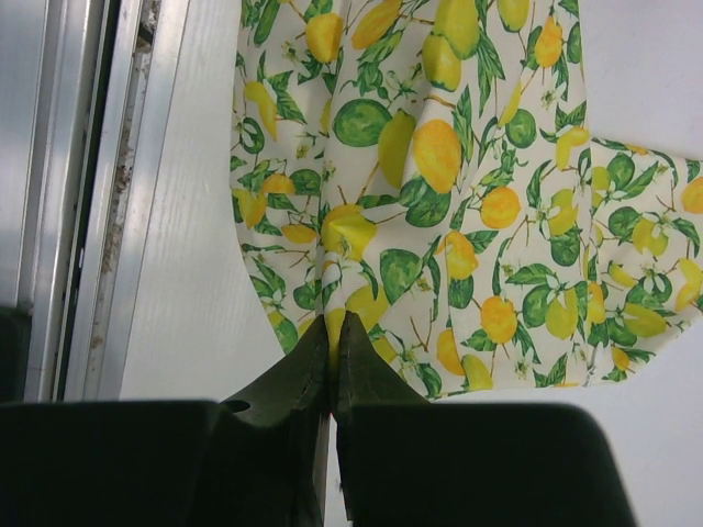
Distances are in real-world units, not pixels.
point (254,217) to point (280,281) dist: 4.0 centimeters
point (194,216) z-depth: 24.5 centimeters
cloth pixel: (439,187)
